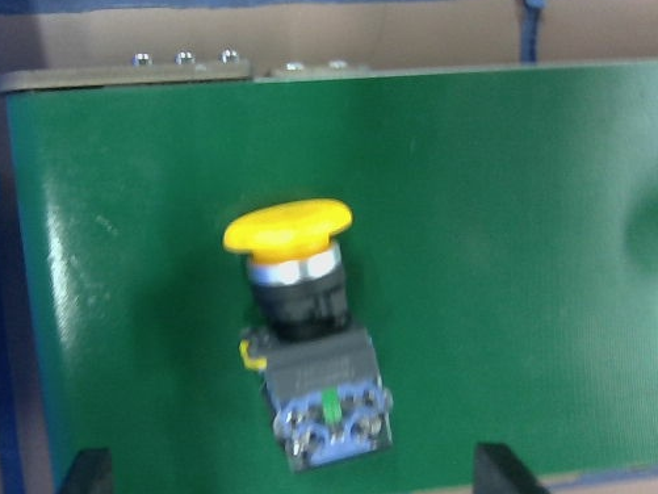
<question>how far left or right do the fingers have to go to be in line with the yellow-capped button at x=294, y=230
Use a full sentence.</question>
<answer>Taken left-right from the claw, the yellow-capped button at x=294, y=230 is located 0.004m right.</answer>
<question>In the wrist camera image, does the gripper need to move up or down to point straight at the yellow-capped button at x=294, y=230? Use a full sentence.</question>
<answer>Per the wrist feed, pointing the jaws at the yellow-capped button at x=294, y=230 needs a move up.</answer>
